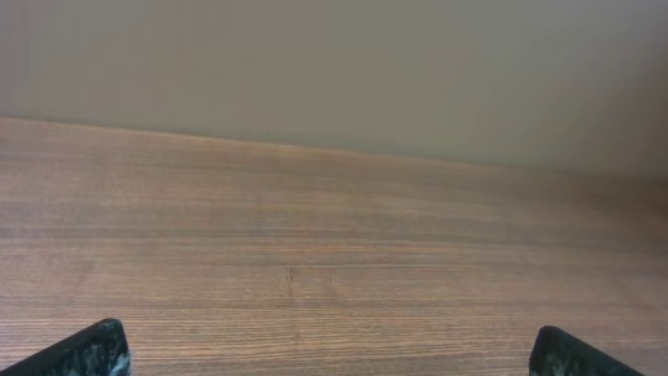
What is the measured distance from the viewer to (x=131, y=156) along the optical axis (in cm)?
51.1

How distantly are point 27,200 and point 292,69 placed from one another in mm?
352

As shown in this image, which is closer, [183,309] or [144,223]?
[183,309]

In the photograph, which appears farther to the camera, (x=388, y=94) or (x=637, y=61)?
(x=637, y=61)

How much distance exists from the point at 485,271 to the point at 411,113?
0.304m

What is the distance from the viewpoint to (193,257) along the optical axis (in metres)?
0.374

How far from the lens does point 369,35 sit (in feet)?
1.937

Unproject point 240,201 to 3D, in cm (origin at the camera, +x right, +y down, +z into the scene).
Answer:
(-10.4, 1.5, 47.1)

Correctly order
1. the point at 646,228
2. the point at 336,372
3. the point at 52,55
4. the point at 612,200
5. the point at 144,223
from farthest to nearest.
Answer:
the point at 612,200 > the point at 646,228 > the point at 52,55 > the point at 144,223 > the point at 336,372

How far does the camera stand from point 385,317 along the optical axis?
1.167 feet

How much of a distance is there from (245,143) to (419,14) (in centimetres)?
30.4

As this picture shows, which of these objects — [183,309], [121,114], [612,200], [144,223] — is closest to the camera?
[183,309]

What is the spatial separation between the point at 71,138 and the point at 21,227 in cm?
19.1

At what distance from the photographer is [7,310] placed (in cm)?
28.8

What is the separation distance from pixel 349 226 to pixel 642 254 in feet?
1.321

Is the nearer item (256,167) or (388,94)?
(256,167)

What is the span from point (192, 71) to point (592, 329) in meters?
0.551

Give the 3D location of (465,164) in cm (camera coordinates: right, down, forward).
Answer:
(22.1, -4.1, 71.0)

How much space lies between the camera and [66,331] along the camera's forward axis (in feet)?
0.929

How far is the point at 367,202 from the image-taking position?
0.525 metres

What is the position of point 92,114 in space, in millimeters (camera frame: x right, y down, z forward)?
(-325, -99, 565)

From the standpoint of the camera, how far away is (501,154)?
0.737 meters

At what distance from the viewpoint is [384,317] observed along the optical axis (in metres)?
0.355
